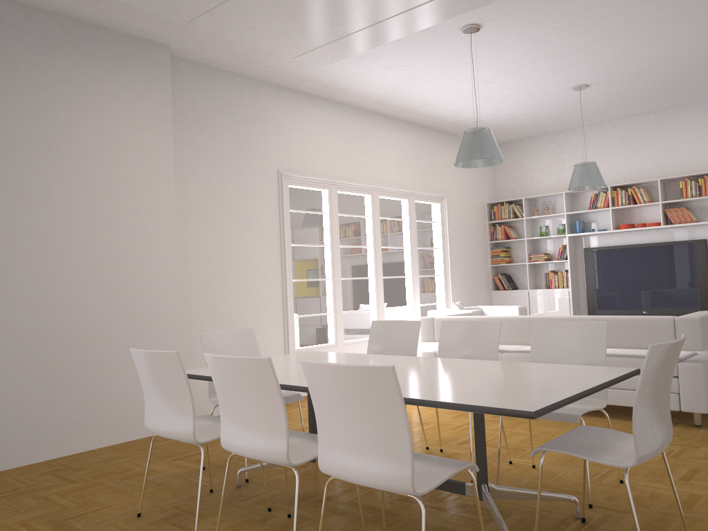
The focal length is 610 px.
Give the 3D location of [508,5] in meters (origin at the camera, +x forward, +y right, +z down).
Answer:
(5.16, 1.30, -2.08)

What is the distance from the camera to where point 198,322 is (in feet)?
19.4

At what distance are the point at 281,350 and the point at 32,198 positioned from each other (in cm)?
298

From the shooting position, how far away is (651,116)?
8.83m

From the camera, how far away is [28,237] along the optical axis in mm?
4640

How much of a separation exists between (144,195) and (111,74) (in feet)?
3.46

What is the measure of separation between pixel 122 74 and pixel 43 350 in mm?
2397

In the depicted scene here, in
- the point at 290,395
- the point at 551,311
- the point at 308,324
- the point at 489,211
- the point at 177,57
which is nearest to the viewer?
the point at 290,395

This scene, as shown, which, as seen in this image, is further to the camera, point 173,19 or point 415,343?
point 173,19

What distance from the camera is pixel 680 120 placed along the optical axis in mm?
8568

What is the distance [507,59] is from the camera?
644 cm

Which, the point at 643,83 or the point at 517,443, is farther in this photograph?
the point at 643,83

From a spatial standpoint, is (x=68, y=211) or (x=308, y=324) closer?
(x=68, y=211)

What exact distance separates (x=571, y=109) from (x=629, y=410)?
460 cm

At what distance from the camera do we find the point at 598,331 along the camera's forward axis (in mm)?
3670

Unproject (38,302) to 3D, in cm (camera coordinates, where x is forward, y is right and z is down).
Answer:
(466, -240, 38)

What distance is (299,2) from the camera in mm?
4545

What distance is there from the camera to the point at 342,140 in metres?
7.64

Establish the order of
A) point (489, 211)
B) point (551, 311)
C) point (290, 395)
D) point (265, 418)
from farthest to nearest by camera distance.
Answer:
point (489, 211)
point (551, 311)
point (290, 395)
point (265, 418)

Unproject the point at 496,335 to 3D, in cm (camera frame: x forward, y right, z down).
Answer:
(410, 95, 56)

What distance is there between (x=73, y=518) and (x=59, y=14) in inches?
150

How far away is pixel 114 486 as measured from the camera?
3919mm

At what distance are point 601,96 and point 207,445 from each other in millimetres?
6690
